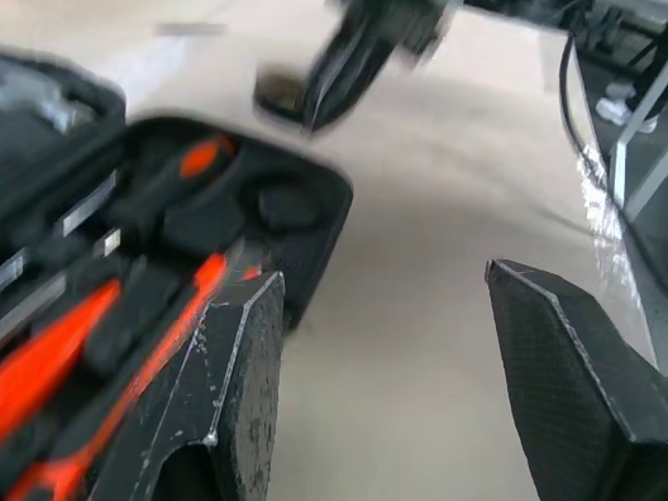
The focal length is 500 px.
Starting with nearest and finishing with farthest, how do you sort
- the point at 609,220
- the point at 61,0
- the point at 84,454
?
the point at 84,454, the point at 609,220, the point at 61,0

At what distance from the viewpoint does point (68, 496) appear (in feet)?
0.492

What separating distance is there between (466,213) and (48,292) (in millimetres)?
238

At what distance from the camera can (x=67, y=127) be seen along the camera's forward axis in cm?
28.1

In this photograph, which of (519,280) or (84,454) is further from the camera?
(84,454)

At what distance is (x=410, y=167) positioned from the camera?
35.0 cm

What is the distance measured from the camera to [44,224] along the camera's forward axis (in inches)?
8.98

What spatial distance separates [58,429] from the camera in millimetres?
168

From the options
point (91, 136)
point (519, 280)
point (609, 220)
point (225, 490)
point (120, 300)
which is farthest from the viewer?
point (609, 220)

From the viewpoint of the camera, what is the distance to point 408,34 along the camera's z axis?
0.230m

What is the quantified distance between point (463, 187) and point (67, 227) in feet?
0.792

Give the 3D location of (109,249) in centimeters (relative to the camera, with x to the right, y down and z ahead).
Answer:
(-10.0, 0.0, 22.4)

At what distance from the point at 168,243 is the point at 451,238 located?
0.161 m

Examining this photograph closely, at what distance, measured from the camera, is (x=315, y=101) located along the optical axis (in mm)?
252

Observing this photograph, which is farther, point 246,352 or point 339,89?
point 339,89

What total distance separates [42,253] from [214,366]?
18.7 cm

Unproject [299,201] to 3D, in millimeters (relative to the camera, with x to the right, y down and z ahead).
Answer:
(-19, -27, 278)

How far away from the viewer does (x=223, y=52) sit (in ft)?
1.423

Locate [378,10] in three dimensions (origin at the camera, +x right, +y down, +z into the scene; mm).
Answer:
(20, -105, 220)

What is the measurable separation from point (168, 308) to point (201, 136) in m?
0.133

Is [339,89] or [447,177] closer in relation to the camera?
[339,89]

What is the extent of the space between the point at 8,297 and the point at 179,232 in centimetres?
7.6

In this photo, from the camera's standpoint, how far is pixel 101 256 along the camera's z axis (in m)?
0.219
